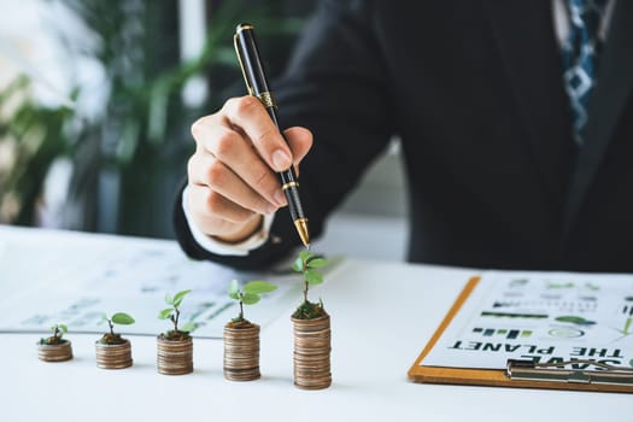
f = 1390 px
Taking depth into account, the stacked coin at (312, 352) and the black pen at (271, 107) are 6.1 inches apart.
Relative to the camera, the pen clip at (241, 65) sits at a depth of 33.1 inches.
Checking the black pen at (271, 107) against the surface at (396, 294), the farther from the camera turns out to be the surface at (396, 294).
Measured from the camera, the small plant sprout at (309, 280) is 30.1 inches away.
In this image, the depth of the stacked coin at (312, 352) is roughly 30.4 inches.
